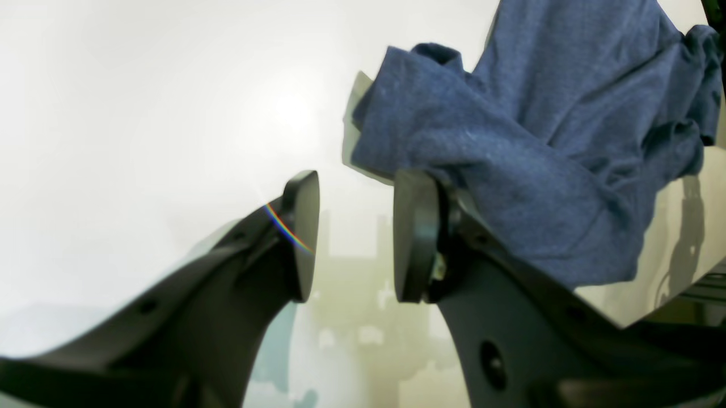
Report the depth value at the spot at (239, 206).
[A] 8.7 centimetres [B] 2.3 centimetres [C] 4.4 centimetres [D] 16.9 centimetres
[D]
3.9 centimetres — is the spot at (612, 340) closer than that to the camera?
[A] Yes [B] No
[B]
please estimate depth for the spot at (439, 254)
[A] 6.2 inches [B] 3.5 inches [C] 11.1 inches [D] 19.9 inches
[B]
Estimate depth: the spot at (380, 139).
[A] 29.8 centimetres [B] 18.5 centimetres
[B]
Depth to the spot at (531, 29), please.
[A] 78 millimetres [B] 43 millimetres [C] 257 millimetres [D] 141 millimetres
[C]
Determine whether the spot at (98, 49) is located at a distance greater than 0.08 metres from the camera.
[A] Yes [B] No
[A]
